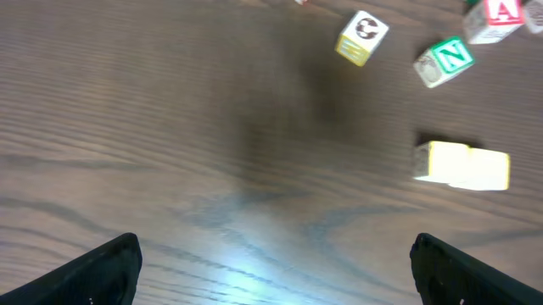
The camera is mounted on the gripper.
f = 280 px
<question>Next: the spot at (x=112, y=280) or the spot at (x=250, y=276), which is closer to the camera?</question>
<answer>The spot at (x=112, y=280)</answer>
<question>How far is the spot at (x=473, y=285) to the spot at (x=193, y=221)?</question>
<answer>222 mm</answer>
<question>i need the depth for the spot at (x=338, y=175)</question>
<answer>252 mm</answer>
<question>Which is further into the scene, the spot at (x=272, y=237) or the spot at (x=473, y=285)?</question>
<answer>The spot at (x=272, y=237)</answer>
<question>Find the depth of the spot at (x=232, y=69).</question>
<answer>272 mm</answer>
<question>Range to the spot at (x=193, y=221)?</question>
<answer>249 mm</answer>
